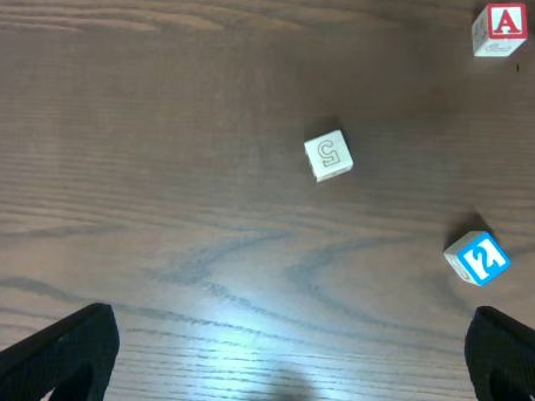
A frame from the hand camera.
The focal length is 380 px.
Prompt: In a coordinate system for this image where y increases upward, would the block seen at 330,160 get a higher y value than the cube seen at 500,25?
A: no
B: yes
Response: A: no

Prompt: If the image were mirrored left to right before planning, on which side, left or right, would the cube seen at 500,25 appear?
A: left
B: right
Response: A: left

Prompt: Trimming the image from the bottom edge upward, which of the cube seen at 500,25 or the block seen at 330,160 stays visible longer?
A: the cube
B: the block
Response: A: the cube

Prompt: Exchanging the block seen at 330,160 with the cube seen at 500,25, does the block seen at 330,160 travel toward the image's left or right side?
A: right
B: left
Response: A: right

